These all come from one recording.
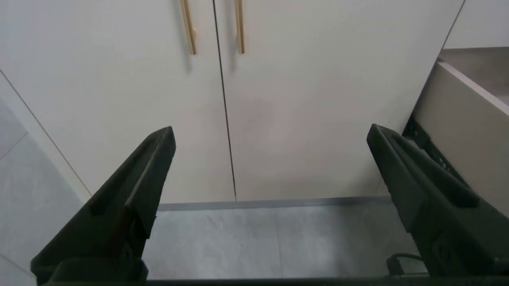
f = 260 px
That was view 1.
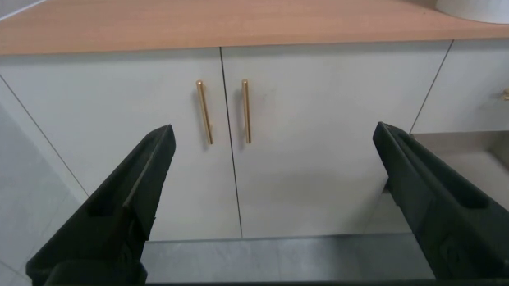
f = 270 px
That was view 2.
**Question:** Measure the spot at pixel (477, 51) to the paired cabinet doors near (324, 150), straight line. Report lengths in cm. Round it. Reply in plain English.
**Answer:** Straight-line distance, the spot at pixel (477, 51) to the paired cabinet doors near (324, 150): 34 centimeters.

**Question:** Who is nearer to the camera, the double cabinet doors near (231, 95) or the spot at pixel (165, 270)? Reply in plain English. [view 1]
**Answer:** Looking at the double cabinet doors near (231, 95) and the spot at pixel (165, 270), what sits nearer the lens is the double cabinet doors near (231, 95).

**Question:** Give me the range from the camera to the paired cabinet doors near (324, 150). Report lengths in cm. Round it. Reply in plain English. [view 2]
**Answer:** The paired cabinet doors near (324, 150) are at a depth of 63 centimeters.

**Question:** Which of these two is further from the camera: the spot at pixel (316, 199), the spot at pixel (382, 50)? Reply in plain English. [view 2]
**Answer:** Depth comparison of the spot at pixel (316, 199) and the spot at pixel (382, 50): the farther is the spot at pixel (316, 199).

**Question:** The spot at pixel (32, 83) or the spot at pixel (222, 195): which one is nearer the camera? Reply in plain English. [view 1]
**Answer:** Weighing the spot at pixel (32, 83) against the spot at pixel (222, 195) for camera distance, the nearer is the spot at pixel (32, 83).

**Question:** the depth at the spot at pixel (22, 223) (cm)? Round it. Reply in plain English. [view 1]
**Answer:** The depth at the spot at pixel (22, 223) is 53 centimeters.

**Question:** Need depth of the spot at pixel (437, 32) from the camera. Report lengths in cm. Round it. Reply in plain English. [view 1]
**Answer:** From the lens, the spot at pixel (437, 32) is about 45 centimeters away.

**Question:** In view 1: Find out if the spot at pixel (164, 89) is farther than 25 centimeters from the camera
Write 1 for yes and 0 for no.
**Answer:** 1

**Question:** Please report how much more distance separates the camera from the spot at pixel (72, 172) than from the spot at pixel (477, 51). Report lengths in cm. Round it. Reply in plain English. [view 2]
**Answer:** The offset in depth of the spot at pixel (72, 172) relative to the spot at pixel (477, 51) is 16 centimeters.

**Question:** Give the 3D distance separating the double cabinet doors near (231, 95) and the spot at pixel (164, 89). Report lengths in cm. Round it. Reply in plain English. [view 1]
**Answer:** From the double cabinet doors near (231, 95) to the spot at pixel (164, 89) it is 13 centimeters.

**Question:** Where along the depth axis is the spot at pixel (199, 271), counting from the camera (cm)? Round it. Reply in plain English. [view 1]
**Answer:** As far as I can tell, the spot at pixel (199, 271) is 72 centimeters from the camera.

